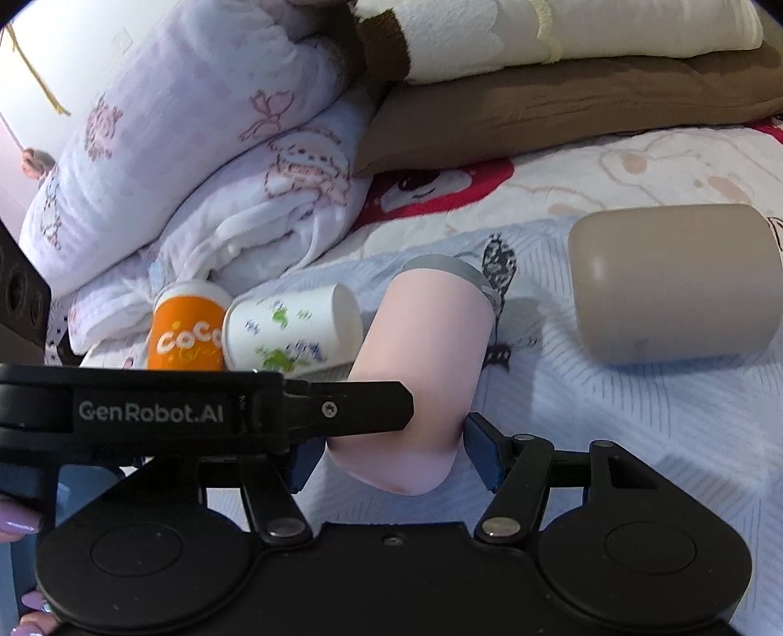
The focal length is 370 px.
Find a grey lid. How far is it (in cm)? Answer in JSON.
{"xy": [430, 261], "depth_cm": 15.5}
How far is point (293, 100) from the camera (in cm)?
30.8
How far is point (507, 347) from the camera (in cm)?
20.8
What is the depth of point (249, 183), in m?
0.318
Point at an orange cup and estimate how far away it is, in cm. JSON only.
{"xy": [186, 334], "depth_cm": 27.5}
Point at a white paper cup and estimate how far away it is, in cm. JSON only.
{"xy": [306, 332], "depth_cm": 22.1}
